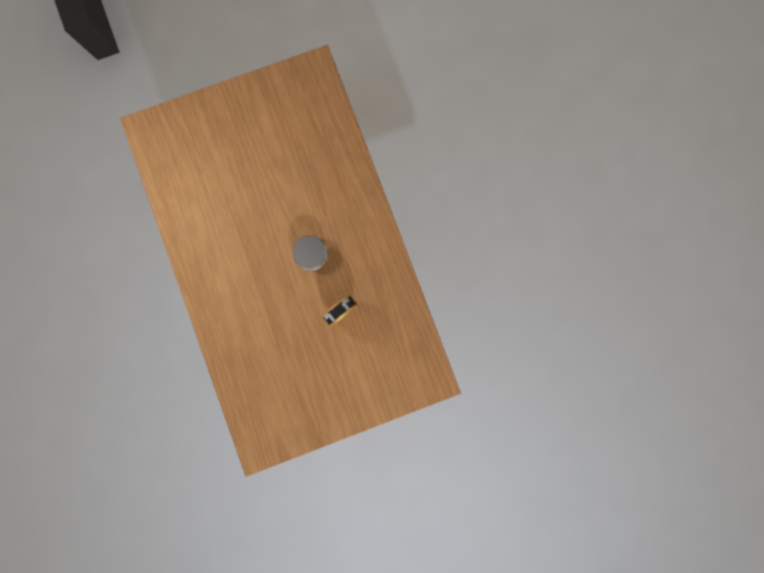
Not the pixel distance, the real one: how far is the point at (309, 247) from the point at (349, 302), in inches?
7 inches

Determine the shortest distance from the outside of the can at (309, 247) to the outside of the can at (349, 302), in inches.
4 inches

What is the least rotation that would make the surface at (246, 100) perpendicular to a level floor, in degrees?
90°

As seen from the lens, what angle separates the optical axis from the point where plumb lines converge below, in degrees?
3°

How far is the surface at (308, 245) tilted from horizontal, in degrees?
0°

